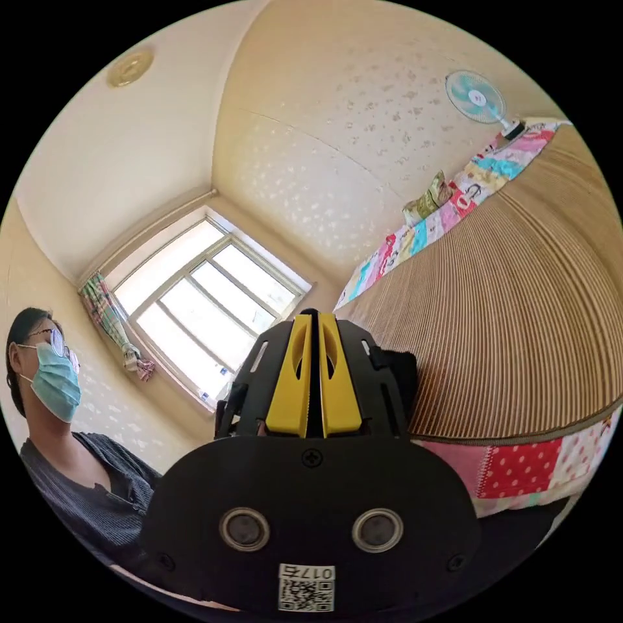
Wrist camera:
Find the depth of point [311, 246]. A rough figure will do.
259 cm
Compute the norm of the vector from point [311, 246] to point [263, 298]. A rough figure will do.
106 cm
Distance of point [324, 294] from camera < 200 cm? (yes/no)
no
